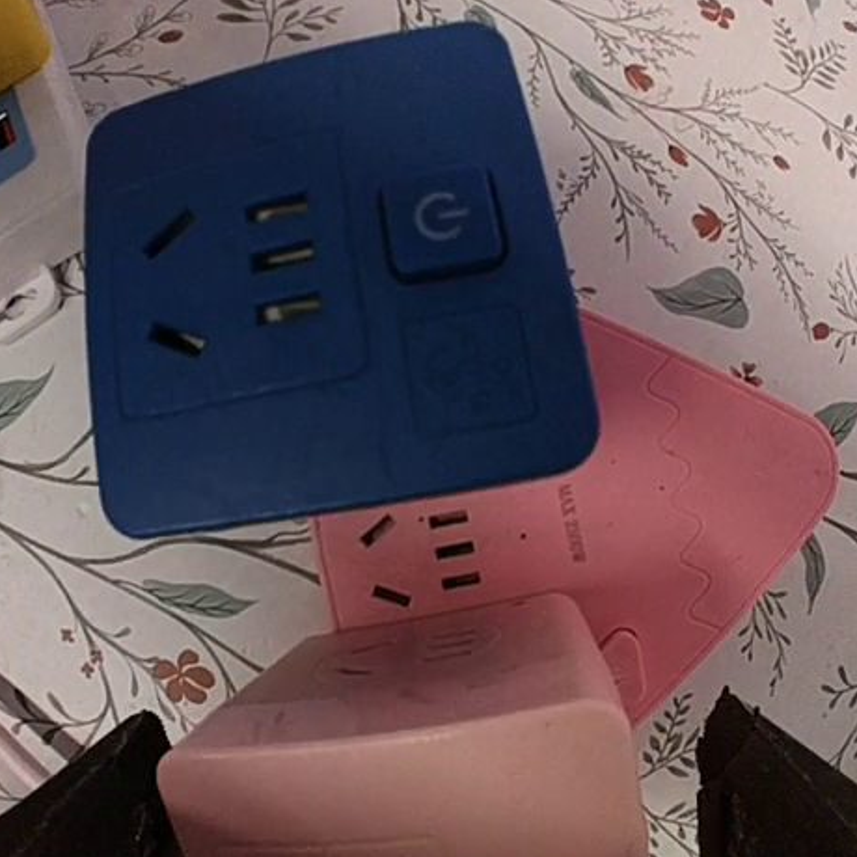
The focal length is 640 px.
**Question:** Which word wrongly describes where the flat pink socket strip located at (707,479) is relative to the pale pink cube located at (408,759), left or right?
**Answer:** Left.

**Question:** Scanning the image from left to right, is the blue cube located at (325,265) passed before the flat pink socket strip located at (707,479)?
**Answer:** Yes.

**Question:** Which would a tape measure from the camera show a bigger reading for, the pale pink cube located at (408,759) or the flat pink socket strip located at (707,479)?
**Answer:** The flat pink socket strip.

